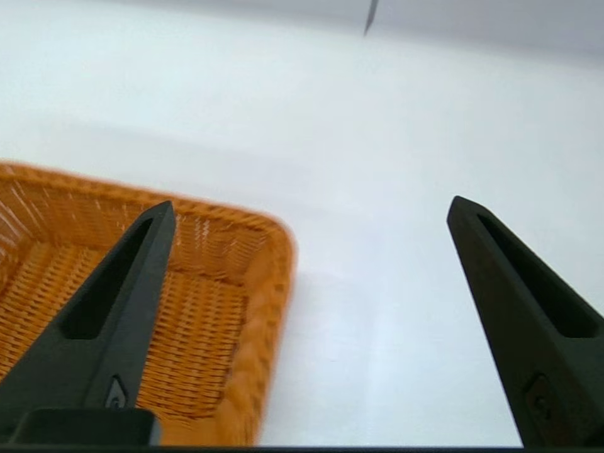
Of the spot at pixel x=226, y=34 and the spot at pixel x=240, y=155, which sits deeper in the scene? The spot at pixel x=226, y=34.
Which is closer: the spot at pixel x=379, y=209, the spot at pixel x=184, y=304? The spot at pixel x=184, y=304.
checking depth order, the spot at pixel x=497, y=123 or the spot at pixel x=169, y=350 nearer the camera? The spot at pixel x=169, y=350.
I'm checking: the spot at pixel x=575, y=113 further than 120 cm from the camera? No.
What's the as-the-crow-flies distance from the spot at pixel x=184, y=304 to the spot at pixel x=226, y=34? 37.7 cm.
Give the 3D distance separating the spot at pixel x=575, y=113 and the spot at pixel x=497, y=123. 9.8 cm.
